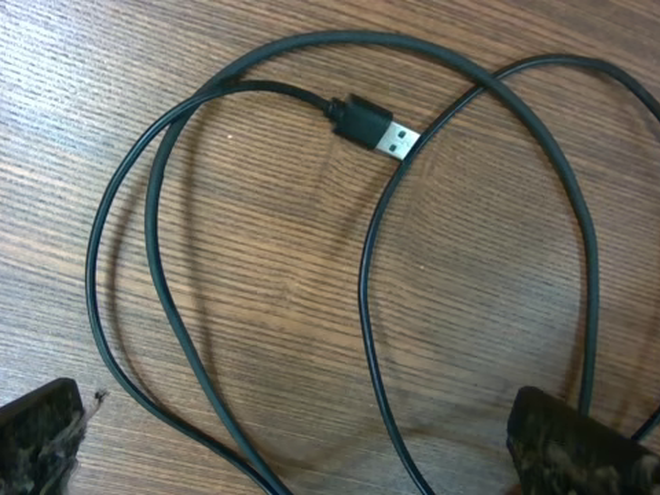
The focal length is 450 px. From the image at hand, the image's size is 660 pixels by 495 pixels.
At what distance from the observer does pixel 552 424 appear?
83mm

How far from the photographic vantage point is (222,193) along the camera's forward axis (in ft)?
0.530

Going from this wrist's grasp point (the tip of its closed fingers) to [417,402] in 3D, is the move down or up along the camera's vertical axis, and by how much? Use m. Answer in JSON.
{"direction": "down", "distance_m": 0.030}

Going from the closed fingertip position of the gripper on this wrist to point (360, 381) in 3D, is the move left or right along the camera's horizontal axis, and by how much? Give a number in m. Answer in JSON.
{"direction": "right", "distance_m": 0.019}

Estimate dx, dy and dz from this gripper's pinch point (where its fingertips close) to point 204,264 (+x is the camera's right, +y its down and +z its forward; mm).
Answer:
(-40, -28, 70)

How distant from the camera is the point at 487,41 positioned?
0.168m

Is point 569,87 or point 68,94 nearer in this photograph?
point 68,94

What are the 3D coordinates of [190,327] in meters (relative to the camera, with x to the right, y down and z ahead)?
(-0.054, 0.031, 0.168)

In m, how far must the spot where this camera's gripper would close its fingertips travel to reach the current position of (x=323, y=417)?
0.094

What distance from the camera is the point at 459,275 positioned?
0.181 m

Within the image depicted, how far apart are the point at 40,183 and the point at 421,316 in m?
0.151

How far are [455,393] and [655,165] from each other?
0.122 meters

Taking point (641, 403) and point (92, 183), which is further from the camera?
point (641, 403)

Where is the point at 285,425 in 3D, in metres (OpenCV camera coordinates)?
(-0.018, 0.072, 0.180)

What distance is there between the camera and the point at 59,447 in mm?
83

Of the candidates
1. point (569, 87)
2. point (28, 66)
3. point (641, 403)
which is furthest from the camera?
point (641, 403)

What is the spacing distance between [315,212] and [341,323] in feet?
0.148

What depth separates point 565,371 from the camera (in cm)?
19.6

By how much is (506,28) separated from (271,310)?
137 millimetres

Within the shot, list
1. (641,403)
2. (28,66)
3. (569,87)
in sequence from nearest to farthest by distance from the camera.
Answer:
(28,66), (569,87), (641,403)

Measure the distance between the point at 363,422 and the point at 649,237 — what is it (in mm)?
141

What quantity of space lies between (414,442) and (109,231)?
0.490 ft

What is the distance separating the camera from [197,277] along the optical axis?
16.5 centimetres

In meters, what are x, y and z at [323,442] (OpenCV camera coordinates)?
(-0.003, 0.080, 0.184)

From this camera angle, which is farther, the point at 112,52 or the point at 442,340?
the point at 442,340

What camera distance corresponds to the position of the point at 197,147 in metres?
0.158

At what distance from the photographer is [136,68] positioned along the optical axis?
150mm
